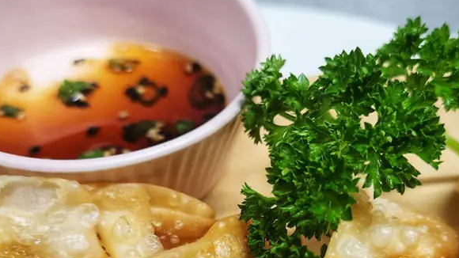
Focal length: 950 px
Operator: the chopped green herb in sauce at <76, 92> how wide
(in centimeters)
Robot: about 0.7 centimeters
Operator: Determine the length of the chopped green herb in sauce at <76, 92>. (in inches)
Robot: about 0.4 inches
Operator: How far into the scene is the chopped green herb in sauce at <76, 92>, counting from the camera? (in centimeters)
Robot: about 24.9 centimeters
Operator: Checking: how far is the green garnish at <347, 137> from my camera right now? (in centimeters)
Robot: about 19.5 centimeters
